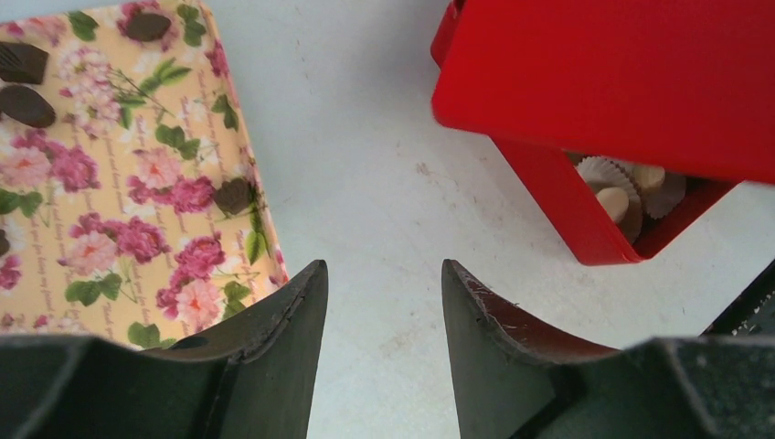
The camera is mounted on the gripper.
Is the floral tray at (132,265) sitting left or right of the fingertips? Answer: left
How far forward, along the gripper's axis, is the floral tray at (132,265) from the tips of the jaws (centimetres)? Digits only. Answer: 7.6
